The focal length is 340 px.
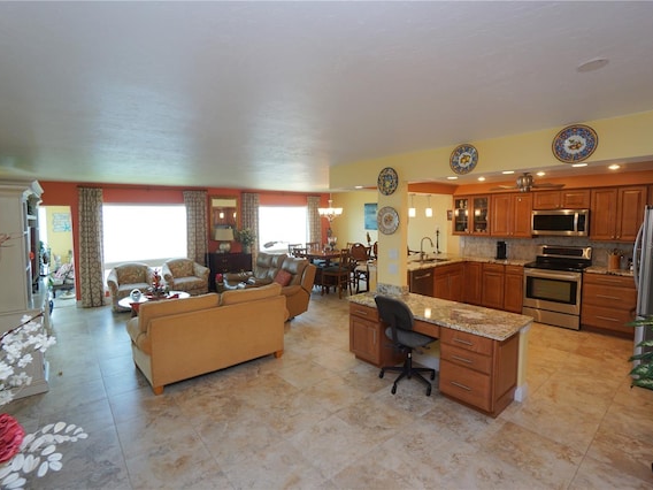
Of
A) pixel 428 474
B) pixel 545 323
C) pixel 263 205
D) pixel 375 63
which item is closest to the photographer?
pixel 375 63

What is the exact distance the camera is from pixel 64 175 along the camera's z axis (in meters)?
5.74

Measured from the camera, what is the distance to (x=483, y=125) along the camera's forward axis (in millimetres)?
2843

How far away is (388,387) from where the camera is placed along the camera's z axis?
359cm

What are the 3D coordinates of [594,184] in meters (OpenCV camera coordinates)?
(4.08, -0.92, 5.24)

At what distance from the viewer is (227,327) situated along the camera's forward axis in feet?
12.8

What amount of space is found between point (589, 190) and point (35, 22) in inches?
259

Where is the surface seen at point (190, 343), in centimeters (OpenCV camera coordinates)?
(-148, 106, 365)

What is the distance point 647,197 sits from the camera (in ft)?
15.9

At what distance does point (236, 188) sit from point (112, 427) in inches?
260

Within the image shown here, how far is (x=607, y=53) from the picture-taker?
5.38 feet

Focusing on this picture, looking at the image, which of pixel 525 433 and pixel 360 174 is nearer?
pixel 525 433

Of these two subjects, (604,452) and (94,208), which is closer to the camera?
(604,452)

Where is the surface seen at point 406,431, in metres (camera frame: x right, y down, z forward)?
(0.66, 1.55, 2.83)

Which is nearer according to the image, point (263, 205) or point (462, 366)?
point (462, 366)

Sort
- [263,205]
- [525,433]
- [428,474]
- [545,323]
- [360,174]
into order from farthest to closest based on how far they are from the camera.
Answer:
1. [263,205]
2. [545,323]
3. [360,174]
4. [525,433]
5. [428,474]

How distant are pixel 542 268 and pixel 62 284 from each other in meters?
10.1

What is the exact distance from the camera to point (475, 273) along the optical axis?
6.35 m

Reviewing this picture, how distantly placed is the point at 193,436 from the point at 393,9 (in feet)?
10.5

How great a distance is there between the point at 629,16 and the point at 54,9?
220cm

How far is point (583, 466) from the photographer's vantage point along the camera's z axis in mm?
2448

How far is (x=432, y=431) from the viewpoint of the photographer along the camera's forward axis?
2.84 metres

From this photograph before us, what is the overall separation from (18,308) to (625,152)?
566cm
